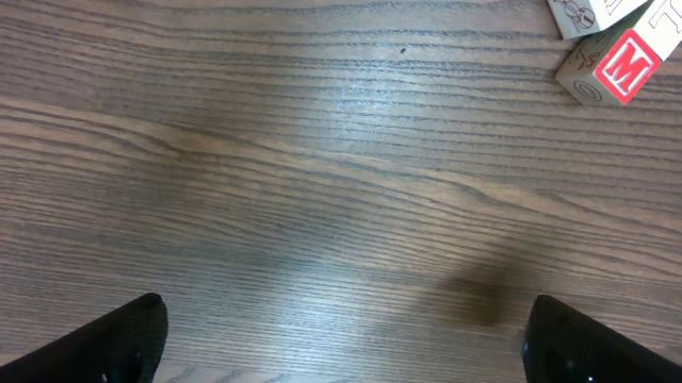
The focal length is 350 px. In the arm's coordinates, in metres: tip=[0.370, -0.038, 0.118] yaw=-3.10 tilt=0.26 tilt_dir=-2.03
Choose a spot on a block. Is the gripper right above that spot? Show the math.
Block: pixel (583, 16)
Where the gripper would land: (314, 201)
Error right in the picture ≈ 0.147 m
Error up in the picture ≈ 0.108 m
Picture right, in the arm's axes = (cos(yaw), sin(yaw)) = (cos(-3.10), sin(-3.10)) = (-0.999, -0.042)
Picture up, in the arm's axes = (-sin(yaw), cos(yaw)) = (0.042, -0.999)
Move = error right · picture right + error up · picture up = 0.147 · (-0.999, -0.042) + 0.108 · (0.042, -0.999) = (-0.142, -0.114) m
Goal = tip + move = (0.370, -0.038) + (-0.142, -0.114) = (0.228, -0.152) m
Distance to move = √((-0.142)² + (-0.114)²) = 0.182 m
Lined up (within 0.02 m)? 0.182 ≥ 0.02, so no
